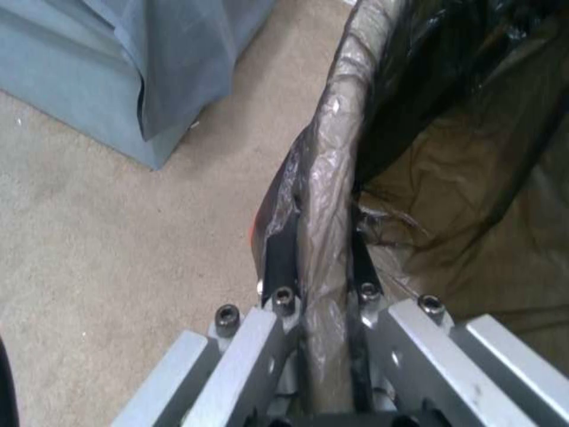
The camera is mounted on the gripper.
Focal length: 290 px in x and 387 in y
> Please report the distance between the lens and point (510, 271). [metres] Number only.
0.21
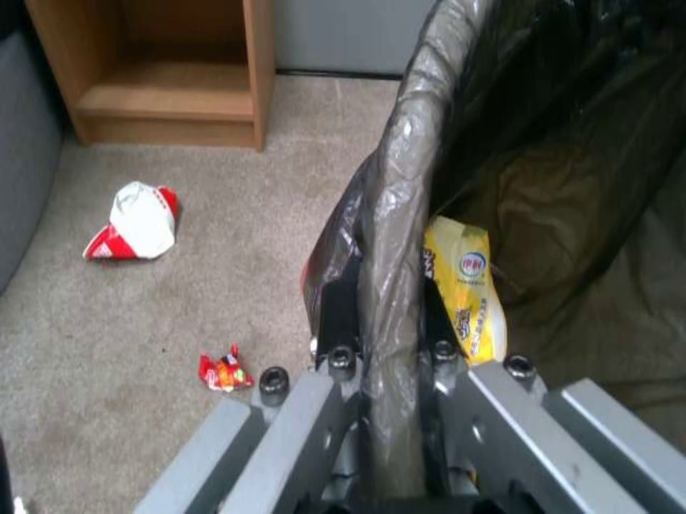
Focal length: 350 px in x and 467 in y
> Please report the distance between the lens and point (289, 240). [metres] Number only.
0.61
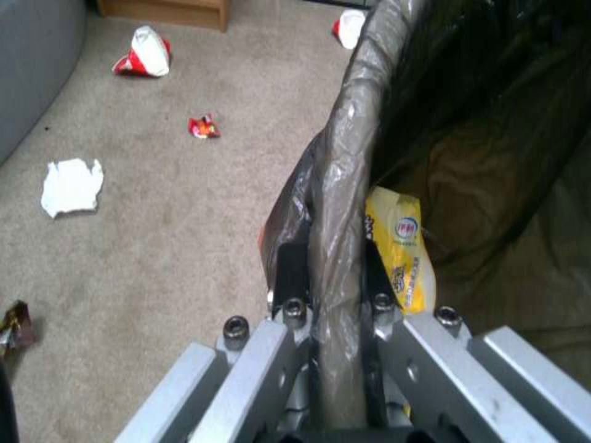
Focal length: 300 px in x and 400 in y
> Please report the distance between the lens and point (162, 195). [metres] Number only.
0.59
